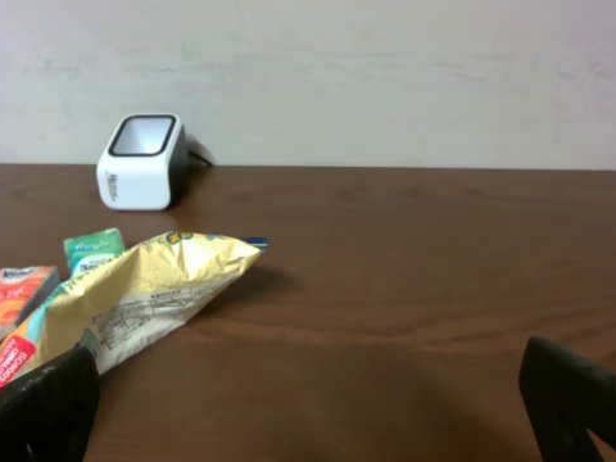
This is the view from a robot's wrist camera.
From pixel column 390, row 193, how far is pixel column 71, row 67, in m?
0.468 m
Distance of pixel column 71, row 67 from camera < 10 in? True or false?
false
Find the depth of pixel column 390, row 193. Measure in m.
0.533 m
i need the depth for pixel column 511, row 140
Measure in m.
0.578 m
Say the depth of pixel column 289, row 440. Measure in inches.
10.0 in
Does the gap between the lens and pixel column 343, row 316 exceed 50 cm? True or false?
false
